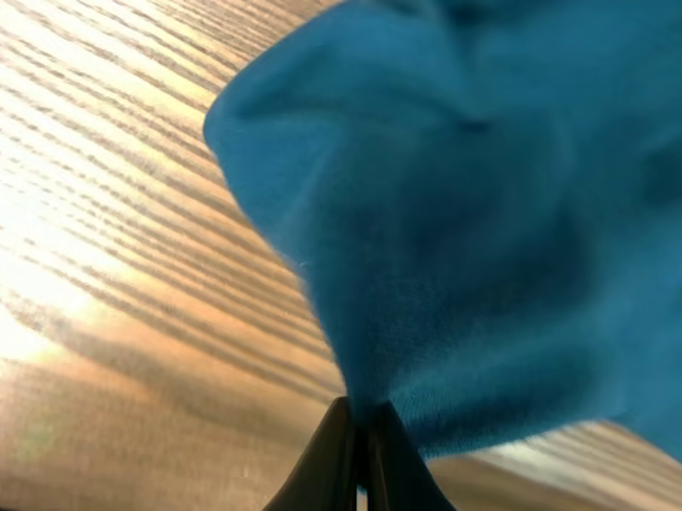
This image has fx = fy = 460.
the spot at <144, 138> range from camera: 17.1 cm
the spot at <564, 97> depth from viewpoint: 17.6 cm
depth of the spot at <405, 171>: 17.8 cm
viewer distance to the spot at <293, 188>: 17.5 cm
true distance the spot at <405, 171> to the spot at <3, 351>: 17.9 cm
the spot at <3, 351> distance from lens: 19.5 cm
